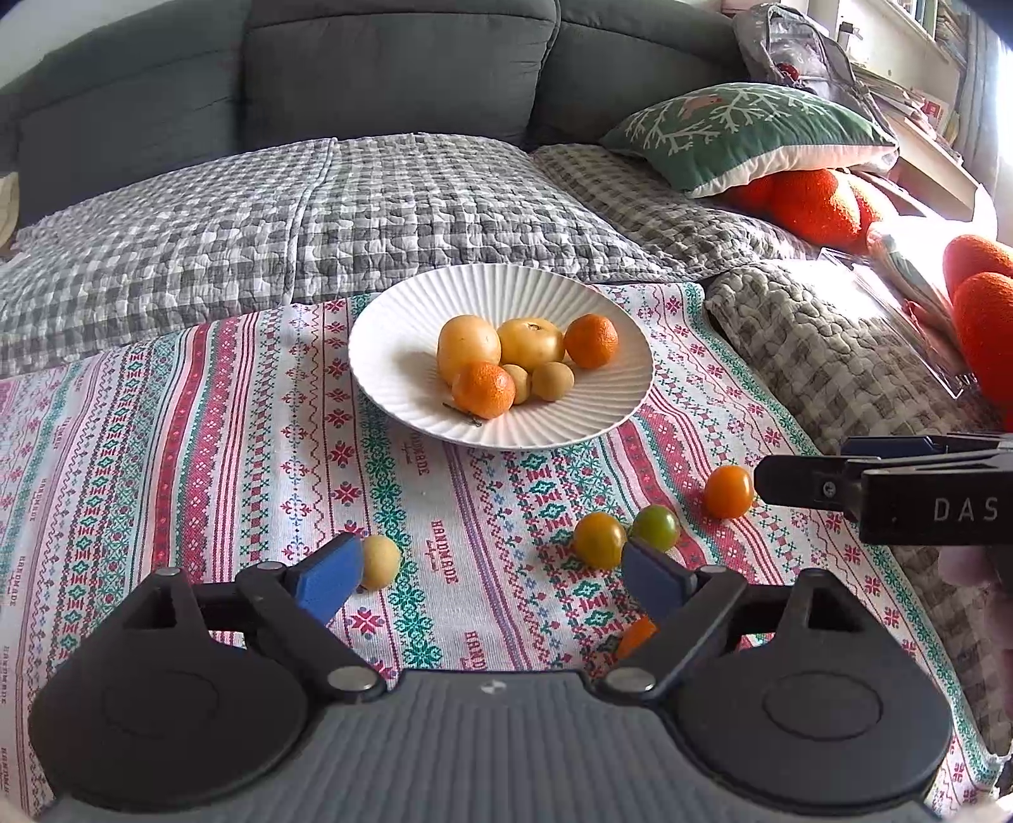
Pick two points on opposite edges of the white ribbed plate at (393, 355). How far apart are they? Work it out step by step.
Physical size ≈ 21.0 cm
Edge pixels: (349, 357), (655, 357)
Size in pixels = 655 − 349 = 306 px
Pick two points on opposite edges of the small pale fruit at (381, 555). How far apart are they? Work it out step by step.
Physical size ≈ 2.8 cm
Edge pixels: (380, 590), (383, 535)
Size in pixels = √((383 − 380)² + (590 − 535)²) = 55 px
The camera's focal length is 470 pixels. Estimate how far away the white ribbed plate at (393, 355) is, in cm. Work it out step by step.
Depth = focal length × physical size ÷ size in pixels = 470 × 21.0 ÷ 306 = 32.3 cm
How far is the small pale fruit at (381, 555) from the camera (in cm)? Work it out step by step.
Depth = focal length × physical size ÷ size in pixels = 470 × 2.8 ÷ 55 = 23.9 cm
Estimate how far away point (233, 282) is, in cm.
36.5
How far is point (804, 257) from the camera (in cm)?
49.2
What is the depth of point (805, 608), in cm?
7.0
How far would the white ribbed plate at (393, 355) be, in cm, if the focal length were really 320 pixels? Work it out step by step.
Depth = focal length × physical size ÷ size in pixels = 320 × 21.0 ÷ 306 = 22.0 cm
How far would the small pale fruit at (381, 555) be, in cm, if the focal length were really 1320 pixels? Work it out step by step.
Depth = focal length × physical size ÷ size in pixels = 1320 × 2.8 ÷ 55 = 67.2 cm
